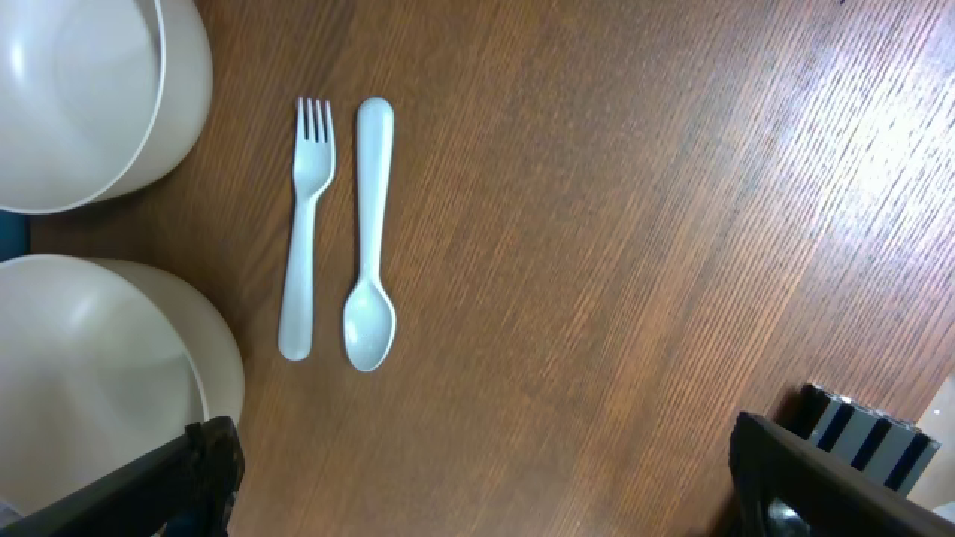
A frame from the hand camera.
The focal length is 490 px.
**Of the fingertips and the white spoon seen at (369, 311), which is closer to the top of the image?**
the white spoon seen at (369, 311)

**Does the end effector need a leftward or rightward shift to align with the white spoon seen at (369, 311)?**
left

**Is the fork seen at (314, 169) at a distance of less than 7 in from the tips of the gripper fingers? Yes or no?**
no

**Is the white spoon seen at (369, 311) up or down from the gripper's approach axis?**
down

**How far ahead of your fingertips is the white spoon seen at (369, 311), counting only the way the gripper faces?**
roughly 18.5 cm

